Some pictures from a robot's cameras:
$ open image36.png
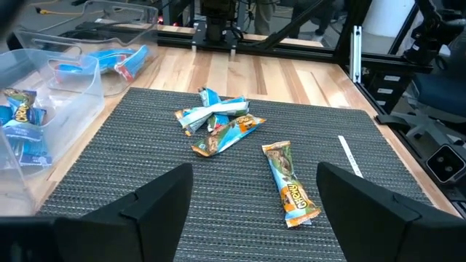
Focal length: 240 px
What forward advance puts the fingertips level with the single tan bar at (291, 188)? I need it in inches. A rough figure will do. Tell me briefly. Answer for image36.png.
Estimated 6 inches.

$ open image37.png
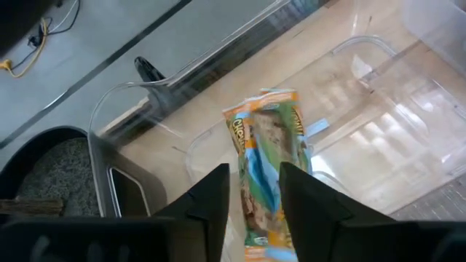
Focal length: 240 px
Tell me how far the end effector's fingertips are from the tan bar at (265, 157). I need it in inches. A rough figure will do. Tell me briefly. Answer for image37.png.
About 4 inches straight-line.

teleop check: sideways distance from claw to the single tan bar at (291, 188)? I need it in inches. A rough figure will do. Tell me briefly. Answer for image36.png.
Around 2 inches right.

